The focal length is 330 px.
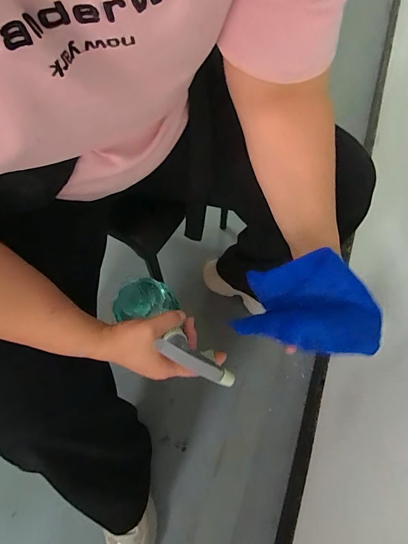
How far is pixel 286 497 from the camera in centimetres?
70.0

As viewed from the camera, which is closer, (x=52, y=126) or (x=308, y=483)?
(x=52, y=126)

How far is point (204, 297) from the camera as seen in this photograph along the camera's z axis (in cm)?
90.1

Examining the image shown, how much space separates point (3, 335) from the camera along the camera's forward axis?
31.0cm

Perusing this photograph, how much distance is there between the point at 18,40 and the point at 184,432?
76.6 centimetres

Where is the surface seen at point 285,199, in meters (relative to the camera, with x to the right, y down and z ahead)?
(0.096, -0.085, 0.392)

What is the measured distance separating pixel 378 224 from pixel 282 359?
0.398m

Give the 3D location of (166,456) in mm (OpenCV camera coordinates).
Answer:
(-85, 414, 724)

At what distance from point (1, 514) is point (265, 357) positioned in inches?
26.75

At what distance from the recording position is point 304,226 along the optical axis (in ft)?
1.330

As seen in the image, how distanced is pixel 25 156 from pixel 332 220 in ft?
1.107

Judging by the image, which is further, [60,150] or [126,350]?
[126,350]

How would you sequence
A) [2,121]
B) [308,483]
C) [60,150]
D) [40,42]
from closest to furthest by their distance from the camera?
[40,42], [2,121], [60,150], [308,483]

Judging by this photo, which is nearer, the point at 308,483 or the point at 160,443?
the point at 308,483

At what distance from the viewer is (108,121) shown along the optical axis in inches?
10.98

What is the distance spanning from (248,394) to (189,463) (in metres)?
0.208

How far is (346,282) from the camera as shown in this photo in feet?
1.194

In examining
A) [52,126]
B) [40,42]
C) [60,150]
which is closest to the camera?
[40,42]

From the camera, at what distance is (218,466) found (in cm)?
73.3

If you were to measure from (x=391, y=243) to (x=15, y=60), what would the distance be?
0.588 metres

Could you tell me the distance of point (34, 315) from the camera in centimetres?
30.5

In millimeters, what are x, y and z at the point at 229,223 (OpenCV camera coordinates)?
(79, -148, 1022)

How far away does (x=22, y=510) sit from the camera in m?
0.714
